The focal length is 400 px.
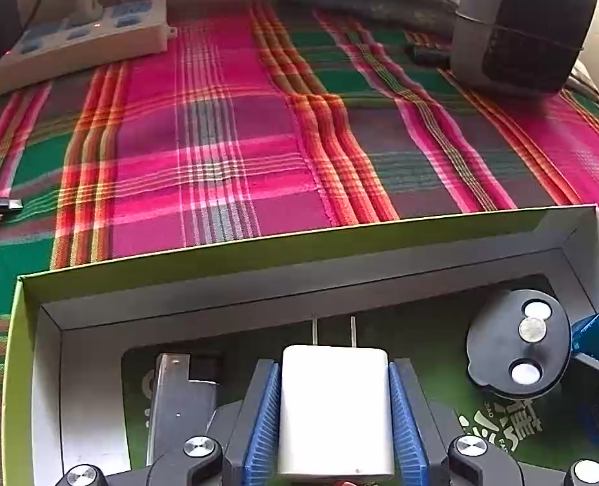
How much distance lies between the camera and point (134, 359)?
0.417 feet

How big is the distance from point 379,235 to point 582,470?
0.095 metres

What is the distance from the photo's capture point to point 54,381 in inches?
4.50

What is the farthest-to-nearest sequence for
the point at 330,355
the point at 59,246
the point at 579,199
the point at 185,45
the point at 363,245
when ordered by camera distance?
the point at 185,45
the point at 579,199
the point at 59,246
the point at 363,245
the point at 330,355

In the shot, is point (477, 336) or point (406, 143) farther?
point (406, 143)

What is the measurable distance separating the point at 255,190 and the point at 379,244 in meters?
0.073

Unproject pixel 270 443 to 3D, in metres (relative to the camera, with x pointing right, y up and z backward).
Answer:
(-0.008, -0.050, -0.091)

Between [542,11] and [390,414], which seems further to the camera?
[542,11]

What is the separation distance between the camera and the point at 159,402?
11.0 cm

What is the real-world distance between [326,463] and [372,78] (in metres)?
0.253

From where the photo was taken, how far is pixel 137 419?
11.4 centimetres

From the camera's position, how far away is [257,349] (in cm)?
13.3

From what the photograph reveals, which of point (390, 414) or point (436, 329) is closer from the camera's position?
point (390, 414)

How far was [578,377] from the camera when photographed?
0.371ft

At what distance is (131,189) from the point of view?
7.01 inches

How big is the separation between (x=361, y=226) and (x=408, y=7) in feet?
1.055

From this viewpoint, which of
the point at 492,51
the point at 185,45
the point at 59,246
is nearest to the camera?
the point at 59,246

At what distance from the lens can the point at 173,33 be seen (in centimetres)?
29.4

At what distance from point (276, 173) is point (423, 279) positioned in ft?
0.286

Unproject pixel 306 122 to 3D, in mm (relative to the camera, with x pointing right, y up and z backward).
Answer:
(3, 67, -214)

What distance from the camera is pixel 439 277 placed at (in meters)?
0.155

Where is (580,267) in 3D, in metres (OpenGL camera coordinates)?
(0.141, -0.010, -0.164)

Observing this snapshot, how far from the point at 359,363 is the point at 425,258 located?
0.179 feet
